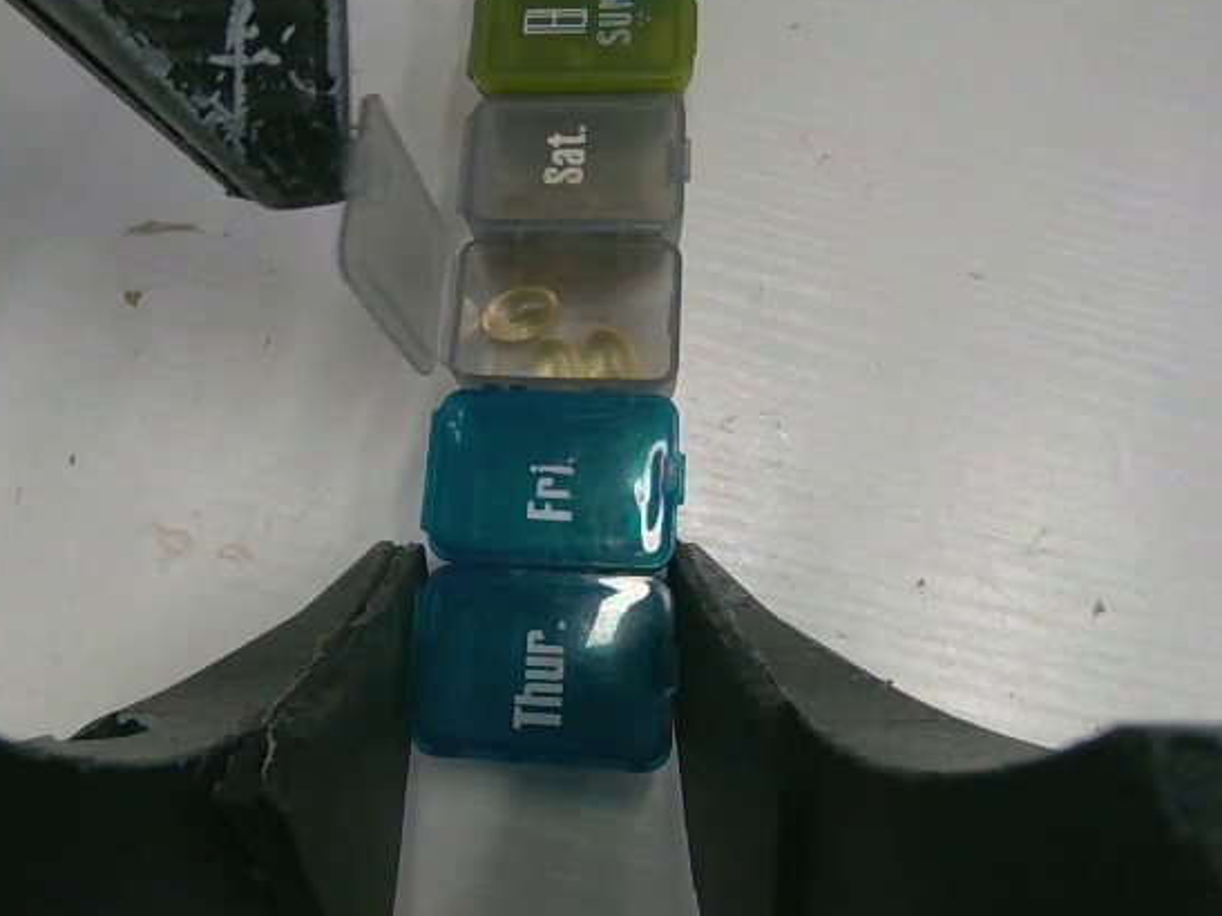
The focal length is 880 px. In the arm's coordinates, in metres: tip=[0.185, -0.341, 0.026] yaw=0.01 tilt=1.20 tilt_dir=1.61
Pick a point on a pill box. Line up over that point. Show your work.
Pill box: pixel (537, 664)
Spot straight below the gripper: (546, 566)
Error right in the image ≈ 0.001 m
Error up in the image ≈ -0.018 m
Image right, in the arm's axes = (cos(yaw), sin(yaw)) = (cos(0.01), sin(0.01)) = (1.000, 0.010)
Image up, in the arm's axes = (-sin(yaw), cos(yaw)) = (-0.010, 1.000)
Move = error right · image right + error up · image up = 0.001 · (1.000, 0.010) + (-0.018) · (-0.010, 1.000) = (0.001, -0.018) m
New position = tip + move = (0.185, -0.341) + (0.001, -0.018) = (0.186, -0.359) m
Distance to move = √(0.001² + (-0.018)²) = 0.018 m
Lined up before the move (within 0.02 m)? 0.018 < 0.02, so yes
